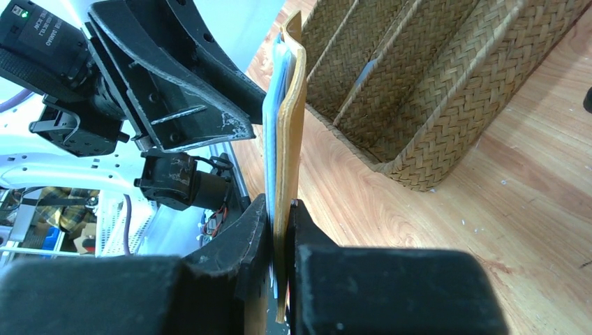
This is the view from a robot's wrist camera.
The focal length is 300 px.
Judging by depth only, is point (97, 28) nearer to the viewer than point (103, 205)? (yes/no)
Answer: yes
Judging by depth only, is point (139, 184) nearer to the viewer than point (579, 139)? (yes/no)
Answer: no
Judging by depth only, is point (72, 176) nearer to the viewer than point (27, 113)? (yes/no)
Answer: no
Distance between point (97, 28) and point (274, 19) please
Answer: approximately 543 mm
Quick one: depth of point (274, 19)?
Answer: approximately 661 mm
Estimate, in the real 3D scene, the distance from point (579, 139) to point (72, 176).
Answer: approximately 551 mm
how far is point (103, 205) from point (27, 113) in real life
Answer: approximately 872 mm
